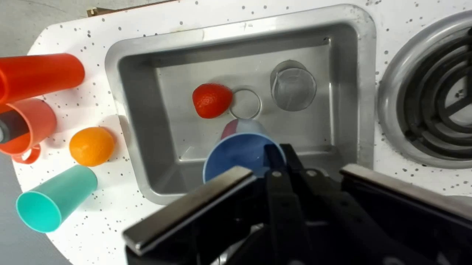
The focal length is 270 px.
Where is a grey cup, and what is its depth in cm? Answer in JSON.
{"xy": [293, 88], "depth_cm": 25.4}
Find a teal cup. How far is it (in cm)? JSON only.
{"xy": [59, 197], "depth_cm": 27.0}
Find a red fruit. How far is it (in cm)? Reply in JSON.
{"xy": [212, 100], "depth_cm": 30.0}
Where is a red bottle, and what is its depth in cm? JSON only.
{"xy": [41, 75], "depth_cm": 23.1}
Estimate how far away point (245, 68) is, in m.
0.315
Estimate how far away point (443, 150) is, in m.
0.227
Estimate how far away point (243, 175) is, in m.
0.122
